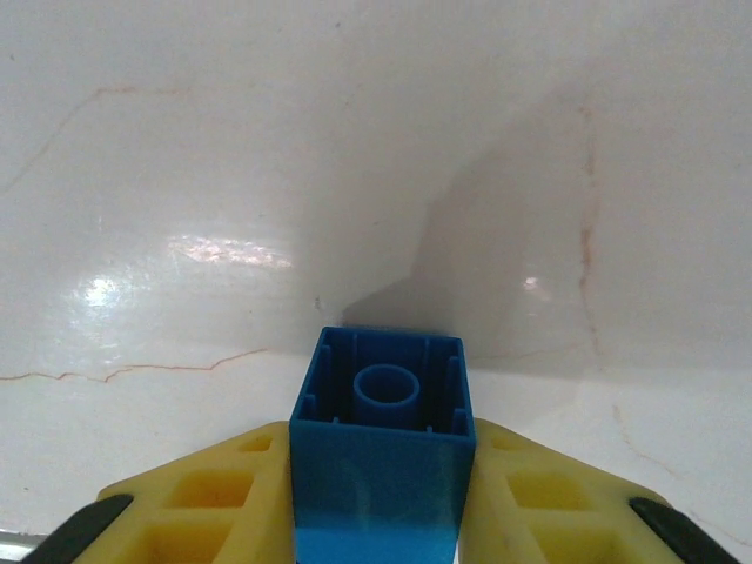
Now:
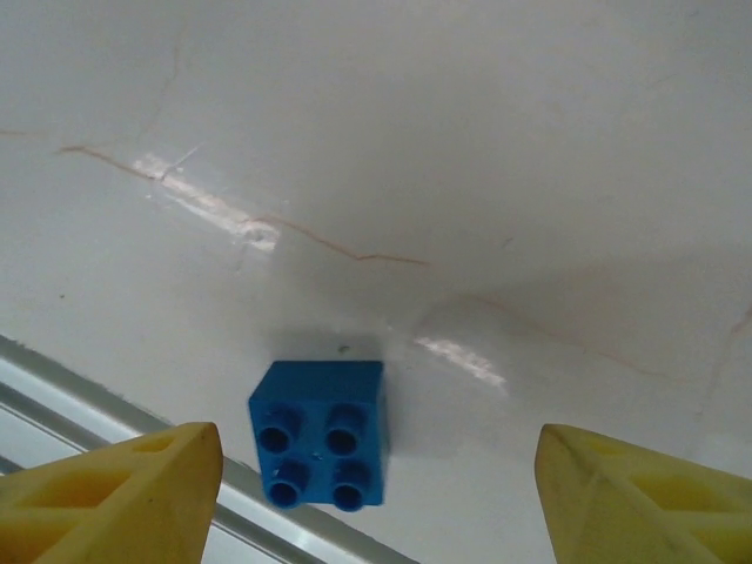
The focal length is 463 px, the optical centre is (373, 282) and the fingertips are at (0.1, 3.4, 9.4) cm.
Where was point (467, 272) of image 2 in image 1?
[303, 340]
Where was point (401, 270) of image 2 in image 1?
[250, 363]
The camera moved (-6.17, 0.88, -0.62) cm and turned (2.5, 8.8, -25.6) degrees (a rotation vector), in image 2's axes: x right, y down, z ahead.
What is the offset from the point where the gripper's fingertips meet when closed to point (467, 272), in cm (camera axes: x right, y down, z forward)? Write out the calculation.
In image 1: (303, 340)
Lens distortion: small
Without the rotation = (303, 340) rotated by (-2.5, -8.8, 25.6) degrees = (206, 309)
Disparity in x = 206 − 467 = -261 px
Pixels from centre = 206 − 373 = -167 px
Depth = (focal length × move right − pixels from centre × move ahead) ÷ disparity = (463 × (-6.17) − (-167) × (-0.62)) ÷ (-261) = (-2856.71 − 103.54) ÷ (-261) = -2960.25 ÷ (-261) = 11.3 cm
Right of the camera = (x − centre x) × depth ÷ focal length = (467 − 373) × 11.3 ÷ 463 = 2.3 cm
Down from the camera = (y − centre y) × depth ÷ focal length = (272 − 282) × 11.3 ÷ 463 = -0.2 cm
Offset = (right, down, depth) − fingertips = (2.3, -0.2, 11.3) − (0.1, 3.4, 9.4) = (2.2, -3.6, 1.9) cm
Between the fingers? no
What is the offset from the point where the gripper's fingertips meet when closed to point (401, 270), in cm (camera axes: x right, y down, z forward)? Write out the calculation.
In image 1: (250, 363)
Lens distortion: small
Without the rotation = (250, 363) rotated by (-2.5, -8.8, 25.6) degrees = (142, 307)
Disparity in x = 142 − 401 = -259 px
Pixels from centre = 142 − 373 = -231 px
Depth = (focal length × move right − pixels from centre × move ahead) ÷ disparity = (463 × (-6.17) − (-231) × (-0.62)) ÷ (-259) = (-2856.71 − 143.22) ÷ (-259) = -2999.93 ÷ (-259) = 11.6 cm
Right of the camera = (x − centre x) × depth ÷ focal length = (401 − 373) × 11.6 ÷ 463 = 0.7 cm
Down from the camera = (y − centre y) × depth ÷ focal length = (270 − 282) × 11.6 ÷ 463 = -0.3 cm
Offset = (right, down, depth) − fingertips = (0.7, -0.3, 11.6) − (0.1, 3.4, 9.4) = (0.6, -3.7, 2.2) cm
Between the fingers? no
